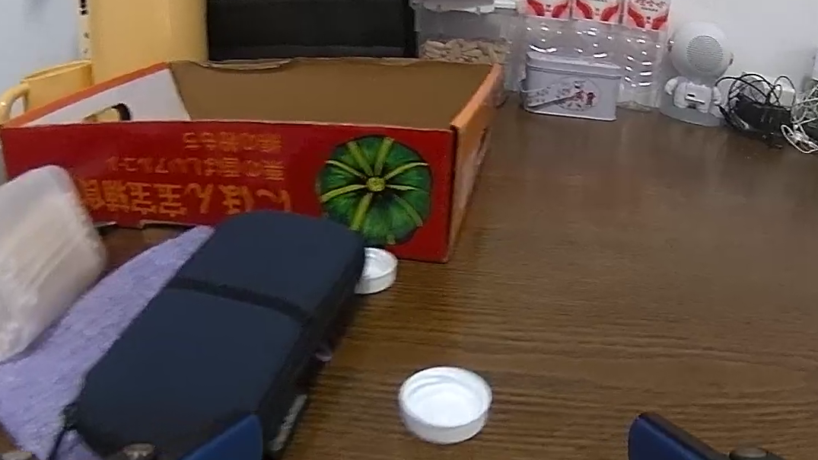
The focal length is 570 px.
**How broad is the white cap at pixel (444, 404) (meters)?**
It's about 0.030 meters across.

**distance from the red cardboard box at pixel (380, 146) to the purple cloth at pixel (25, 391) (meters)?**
It comes to 0.189 meters.

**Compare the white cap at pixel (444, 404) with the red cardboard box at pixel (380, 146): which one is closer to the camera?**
The white cap is the nearer one.

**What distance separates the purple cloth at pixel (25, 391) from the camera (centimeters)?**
Around 16.6 centimeters.

